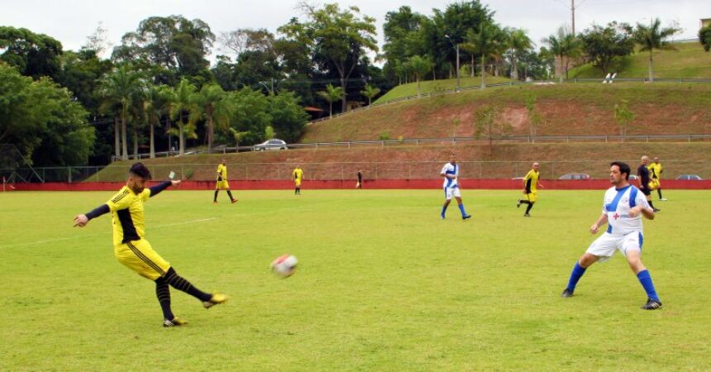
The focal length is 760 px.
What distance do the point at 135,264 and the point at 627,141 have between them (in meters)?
64.6

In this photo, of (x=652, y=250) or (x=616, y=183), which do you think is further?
(x=652, y=250)

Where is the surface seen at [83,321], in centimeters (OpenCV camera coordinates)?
(-321, 160, 900)

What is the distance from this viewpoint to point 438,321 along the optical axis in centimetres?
867

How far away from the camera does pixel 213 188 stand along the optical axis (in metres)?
55.2

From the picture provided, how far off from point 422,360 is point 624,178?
4.21 m

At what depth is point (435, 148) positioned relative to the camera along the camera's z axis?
226 feet

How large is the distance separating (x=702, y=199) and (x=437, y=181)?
20.5 metres

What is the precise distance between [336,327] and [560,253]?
758 centimetres

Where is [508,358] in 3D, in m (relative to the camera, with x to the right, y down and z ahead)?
(1.42, 1.60, 7.07)

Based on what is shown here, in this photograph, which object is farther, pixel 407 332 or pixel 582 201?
pixel 582 201

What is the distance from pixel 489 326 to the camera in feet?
27.6

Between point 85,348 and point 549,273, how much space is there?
291 inches

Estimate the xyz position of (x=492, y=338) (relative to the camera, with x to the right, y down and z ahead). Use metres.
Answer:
(1.41, 1.57, 7.86)

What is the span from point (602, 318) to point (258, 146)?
6884cm

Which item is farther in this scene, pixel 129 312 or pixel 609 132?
pixel 609 132

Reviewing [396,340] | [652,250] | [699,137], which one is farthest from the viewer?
[699,137]

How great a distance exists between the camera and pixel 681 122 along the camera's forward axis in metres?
76.8

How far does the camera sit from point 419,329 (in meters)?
8.31

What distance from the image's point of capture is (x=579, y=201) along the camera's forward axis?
32.8m

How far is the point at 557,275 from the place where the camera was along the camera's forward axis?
39.3 feet

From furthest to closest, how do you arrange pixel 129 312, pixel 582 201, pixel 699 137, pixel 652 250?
pixel 699 137
pixel 582 201
pixel 652 250
pixel 129 312

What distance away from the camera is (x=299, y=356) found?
727 centimetres
